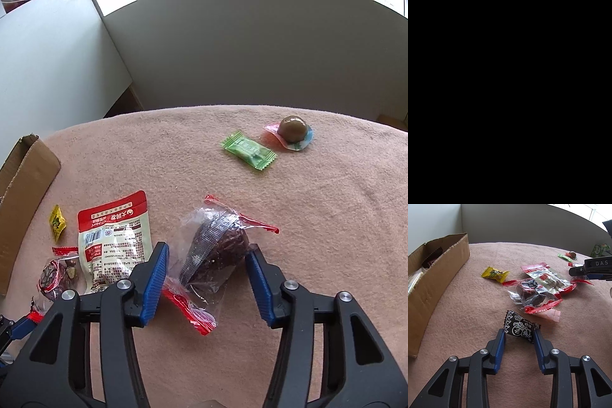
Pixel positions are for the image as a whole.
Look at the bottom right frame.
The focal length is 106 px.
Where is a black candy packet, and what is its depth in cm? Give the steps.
Pixel: (519, 327)
Edges: (515, 336), (524, 318)
Span in the image = √((524 - 515)² + (336 - 318)²) = 20 px
Physical span ≈ 2.2 cm
Distance from the camera = focal length × physical span / span in the image = 106 × 2.2 / 20 = 11.7 cm
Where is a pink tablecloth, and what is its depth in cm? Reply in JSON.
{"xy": [461, 310], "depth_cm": 13.2}
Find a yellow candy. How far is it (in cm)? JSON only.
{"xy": [495, 274], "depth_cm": 17.5}
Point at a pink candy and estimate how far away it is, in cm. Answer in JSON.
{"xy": [552, 314], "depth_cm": 13.6}
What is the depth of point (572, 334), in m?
0.131
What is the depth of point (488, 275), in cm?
17.7
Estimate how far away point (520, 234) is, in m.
0.609
